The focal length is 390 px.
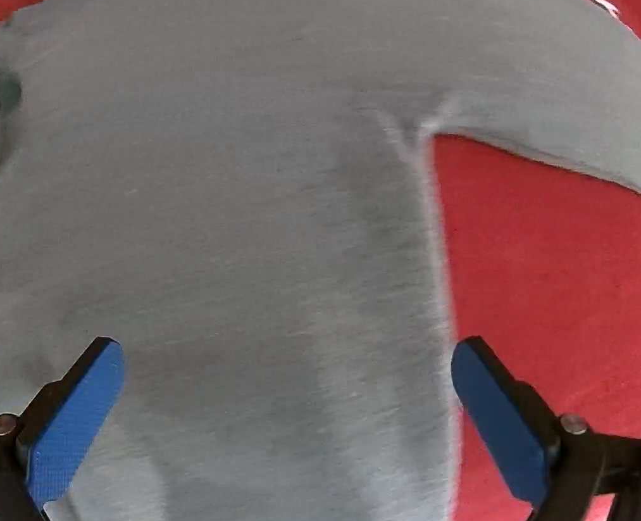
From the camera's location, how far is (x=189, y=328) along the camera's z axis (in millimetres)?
196

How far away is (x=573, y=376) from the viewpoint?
20.0 cm

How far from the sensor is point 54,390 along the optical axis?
0.248 ft

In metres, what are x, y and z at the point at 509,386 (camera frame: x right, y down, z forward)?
(0.046, 0.031, 0.084)

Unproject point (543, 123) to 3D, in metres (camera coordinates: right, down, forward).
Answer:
(0.138, -0.080, 0.200)

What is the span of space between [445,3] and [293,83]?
110 mm

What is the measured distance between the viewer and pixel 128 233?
0.660 feet

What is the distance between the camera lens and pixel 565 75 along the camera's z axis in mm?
199

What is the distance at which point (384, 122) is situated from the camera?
0.201 metres

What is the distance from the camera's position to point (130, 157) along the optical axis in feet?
0.674

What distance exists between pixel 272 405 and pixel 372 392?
52mm

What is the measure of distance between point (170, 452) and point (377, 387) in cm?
12.0

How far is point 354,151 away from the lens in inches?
7.96

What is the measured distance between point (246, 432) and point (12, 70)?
0.346 m

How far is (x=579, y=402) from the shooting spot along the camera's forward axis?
198mm

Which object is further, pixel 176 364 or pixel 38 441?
pixel 176 364

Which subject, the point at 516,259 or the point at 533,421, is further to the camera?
the point at 516,259

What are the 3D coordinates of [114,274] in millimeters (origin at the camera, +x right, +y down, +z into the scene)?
(-116, 10, 200)

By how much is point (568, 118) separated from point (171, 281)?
0.848 ft

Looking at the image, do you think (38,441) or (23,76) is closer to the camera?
(38,441)

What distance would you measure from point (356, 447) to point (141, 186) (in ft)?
0.618
